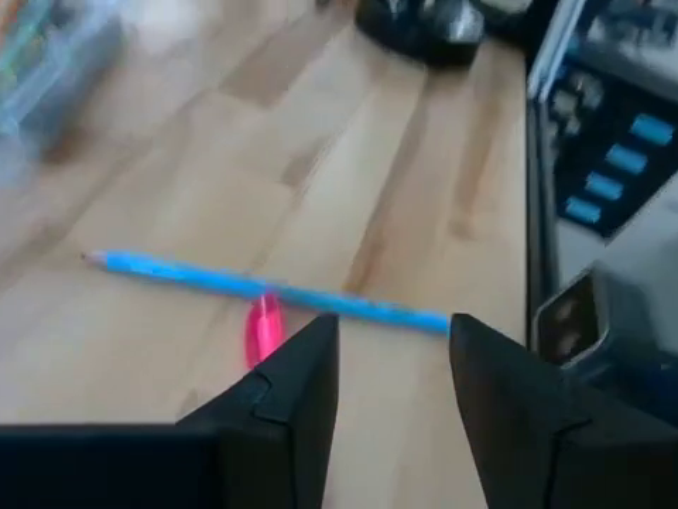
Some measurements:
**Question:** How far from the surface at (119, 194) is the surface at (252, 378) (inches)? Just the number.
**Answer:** 7.6

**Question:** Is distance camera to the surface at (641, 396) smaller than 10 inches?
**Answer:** yes

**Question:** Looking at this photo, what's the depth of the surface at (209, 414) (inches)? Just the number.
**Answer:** 2.4

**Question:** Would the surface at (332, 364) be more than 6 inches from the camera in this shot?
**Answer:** no

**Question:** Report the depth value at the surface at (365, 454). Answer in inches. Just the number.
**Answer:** 7.0

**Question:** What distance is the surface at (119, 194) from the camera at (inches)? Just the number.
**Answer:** 9.2

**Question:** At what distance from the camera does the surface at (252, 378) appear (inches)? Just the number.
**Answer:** 2.9

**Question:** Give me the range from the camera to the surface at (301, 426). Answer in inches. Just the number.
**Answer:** 2.6

